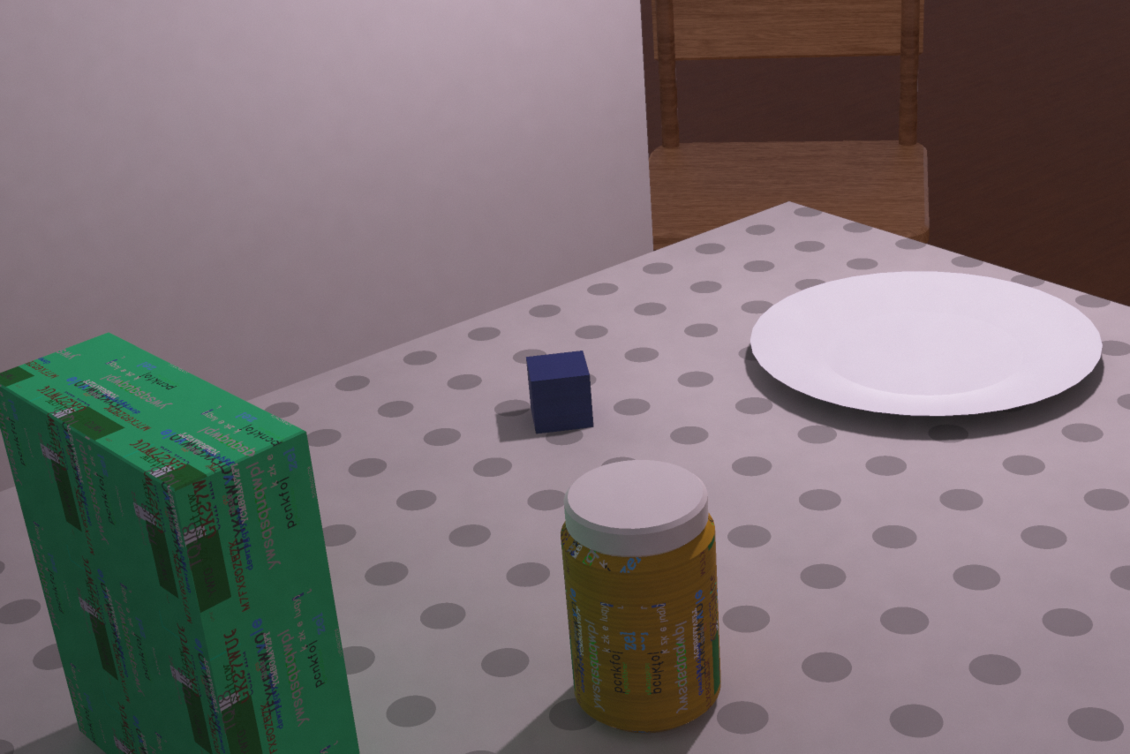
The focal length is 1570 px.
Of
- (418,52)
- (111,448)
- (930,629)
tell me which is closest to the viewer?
(111,448)

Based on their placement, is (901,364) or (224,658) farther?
(901,364)

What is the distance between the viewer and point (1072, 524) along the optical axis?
881 millimetres

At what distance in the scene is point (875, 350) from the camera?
3.583 ft

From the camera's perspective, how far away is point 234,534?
612mm

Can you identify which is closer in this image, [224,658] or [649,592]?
[224,658]

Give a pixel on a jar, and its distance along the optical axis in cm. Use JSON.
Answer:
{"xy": [642, 595], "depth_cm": 70.3}

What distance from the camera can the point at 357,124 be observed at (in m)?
1.329

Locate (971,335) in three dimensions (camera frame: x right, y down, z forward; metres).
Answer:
(0.286, -0.030, 1.102)

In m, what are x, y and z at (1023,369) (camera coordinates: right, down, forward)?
(0.306, -0.005, 1.045)

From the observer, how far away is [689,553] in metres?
0.706

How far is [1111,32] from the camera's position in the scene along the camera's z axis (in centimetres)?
474.1

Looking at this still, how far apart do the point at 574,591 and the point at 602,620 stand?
19 mm

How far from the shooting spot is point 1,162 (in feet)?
3.780

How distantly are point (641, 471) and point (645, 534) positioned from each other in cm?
5.3

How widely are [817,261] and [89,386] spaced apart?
2.346 feet

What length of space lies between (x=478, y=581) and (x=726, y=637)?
14.8 cm

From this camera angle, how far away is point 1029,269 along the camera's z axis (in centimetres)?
316.0
